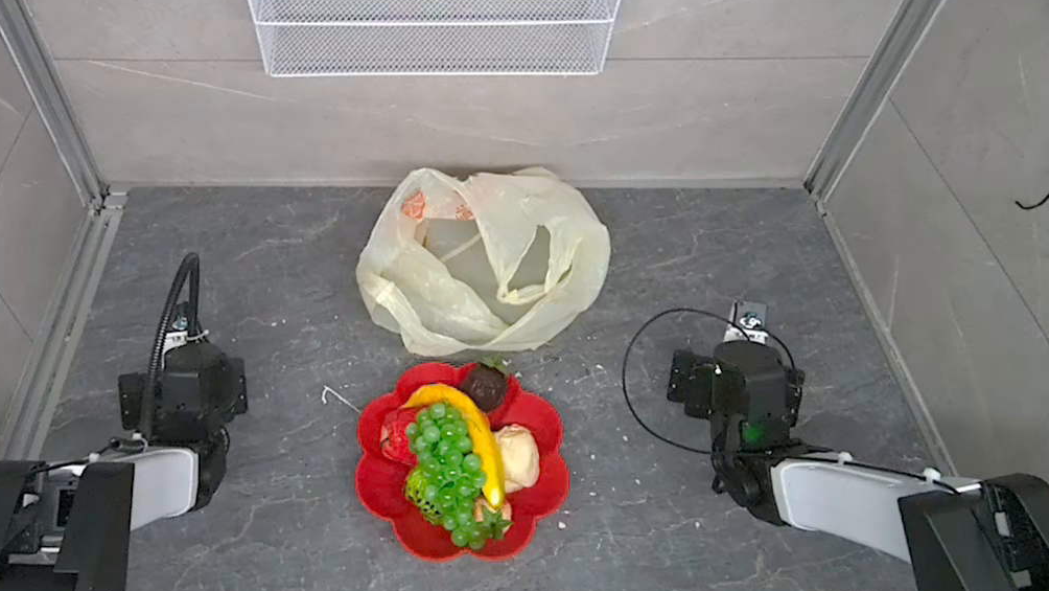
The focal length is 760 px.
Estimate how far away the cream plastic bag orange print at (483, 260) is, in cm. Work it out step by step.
Edges: (356, 257), (610, 262)
Actual span ≈ 33.4 cm
Apparent span = √((610 - 356)² + (262 - 257)²) = 254 px
Depth = focal length × actual span / apparent span = 760 × 33.4 / 254 = 99.9 cm
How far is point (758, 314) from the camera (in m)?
0.817
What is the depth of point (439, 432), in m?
0.813
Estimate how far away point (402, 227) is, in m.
1.021
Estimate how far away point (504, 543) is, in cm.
84.0
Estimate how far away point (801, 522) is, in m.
0.645
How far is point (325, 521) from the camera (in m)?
0.888
